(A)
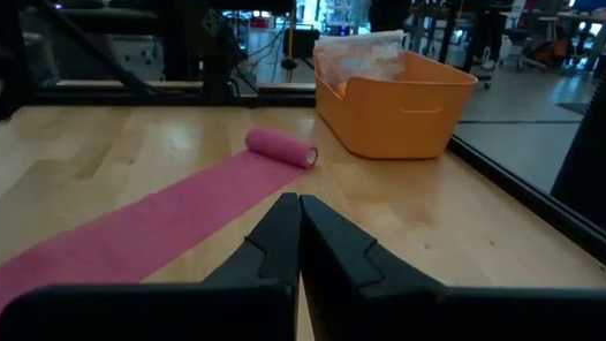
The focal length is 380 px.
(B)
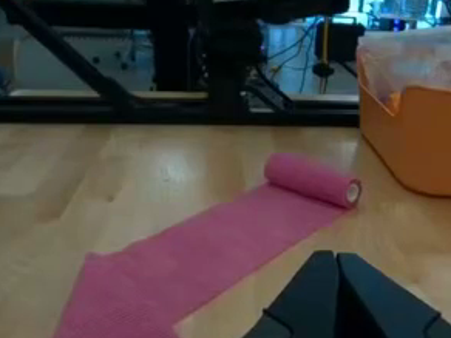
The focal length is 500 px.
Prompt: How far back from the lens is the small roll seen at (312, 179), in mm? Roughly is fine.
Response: roughly 507 millimetres

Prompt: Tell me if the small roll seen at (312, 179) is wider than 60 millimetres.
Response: no

